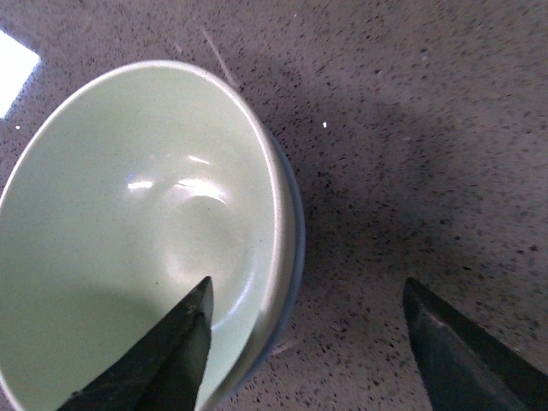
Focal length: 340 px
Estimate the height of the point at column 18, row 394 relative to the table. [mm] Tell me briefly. It's 72 mm up.
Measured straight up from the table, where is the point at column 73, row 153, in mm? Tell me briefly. Its height is 56 mm.
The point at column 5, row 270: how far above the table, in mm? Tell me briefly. It's 64 mm up.
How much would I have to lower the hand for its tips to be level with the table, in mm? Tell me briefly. The drop is 70 mm.
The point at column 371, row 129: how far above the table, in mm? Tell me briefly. It's 0 mm up.
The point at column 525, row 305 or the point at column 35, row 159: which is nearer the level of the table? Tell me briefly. The point at column 525, row 305 is lower.
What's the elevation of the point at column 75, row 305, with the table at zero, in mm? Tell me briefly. It's 39 mm up.
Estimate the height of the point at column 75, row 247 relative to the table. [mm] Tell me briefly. It's 39 mm up.
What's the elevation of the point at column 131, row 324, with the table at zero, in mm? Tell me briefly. Its height is 21 mm.
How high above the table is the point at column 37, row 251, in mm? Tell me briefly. It's 54 mm up.
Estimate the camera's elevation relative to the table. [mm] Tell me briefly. The camera is at 170 mm.
